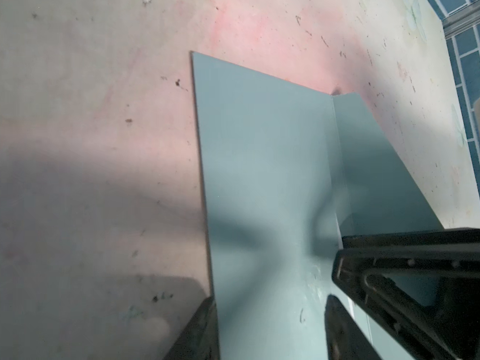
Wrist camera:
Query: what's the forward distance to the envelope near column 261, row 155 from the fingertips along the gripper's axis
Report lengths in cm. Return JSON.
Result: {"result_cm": 5.7}
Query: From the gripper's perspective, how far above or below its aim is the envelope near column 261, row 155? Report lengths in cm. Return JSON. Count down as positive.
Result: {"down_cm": -3.5}
